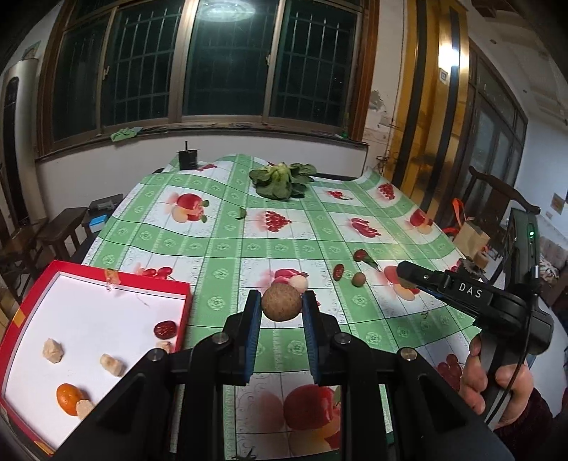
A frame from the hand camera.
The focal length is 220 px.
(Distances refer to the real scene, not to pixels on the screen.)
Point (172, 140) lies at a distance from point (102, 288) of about 125.0 centimetres.
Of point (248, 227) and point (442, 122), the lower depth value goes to point (248, 227).
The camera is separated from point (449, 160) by 120.1 centimetres.
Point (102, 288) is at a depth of 22.7 centimetres.
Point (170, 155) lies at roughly 121.1 centimetres from the camera.
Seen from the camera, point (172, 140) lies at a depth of 116.7 centimetres.
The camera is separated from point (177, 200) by 42.1 centimetres.
